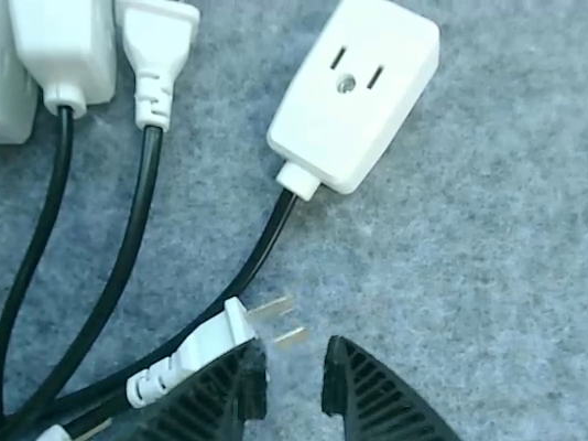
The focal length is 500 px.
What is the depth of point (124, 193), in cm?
14.9
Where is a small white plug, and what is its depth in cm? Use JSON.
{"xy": [356, 87], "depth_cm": 13.0}
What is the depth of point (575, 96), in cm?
15.3
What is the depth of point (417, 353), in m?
0.143
